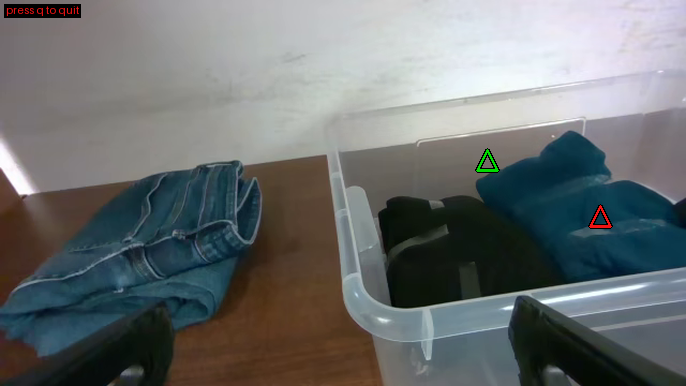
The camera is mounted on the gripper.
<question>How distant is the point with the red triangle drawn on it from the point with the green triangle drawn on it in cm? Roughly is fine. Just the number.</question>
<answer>13</answer>
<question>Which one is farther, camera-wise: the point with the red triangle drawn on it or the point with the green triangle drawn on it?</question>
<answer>point with the green triangle drawn on it</answer>
